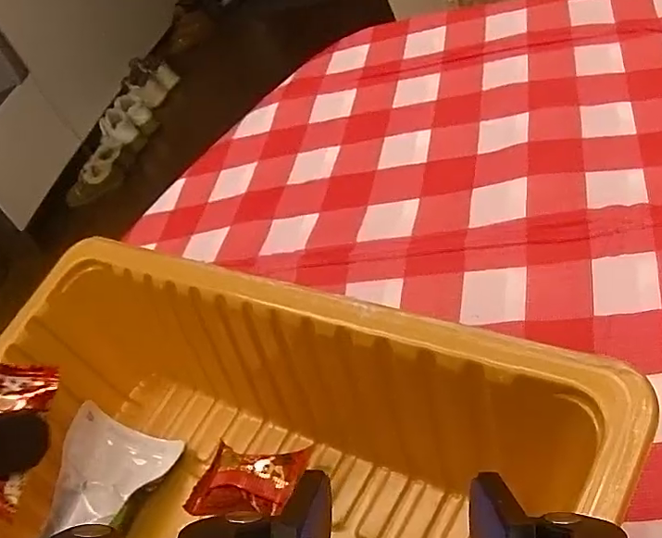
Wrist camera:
Prompt: What's the camera depth reading for the spot at (19, 43) (meters)? Leave out the unit.
Response: 1.93

Prompt: How far off is the spot at (205, 22) from whoever took this picture (meters)? Leave out the unit.
Response: 2.57

Prompt: The spot at (19, 43) to the spot at (36, 113), how far (meters)? Leave out the unit.
Response: 0.23

Prompt: Which of the spot at (168, 101) and the spot at (512, 63) is at the front, depth-wise?
Response: spot at (512, 63)

Prompt: Find the distance between the spot at (49, 509) and the camera. Answer in meters. Leave out the unit.
Response: 0.28

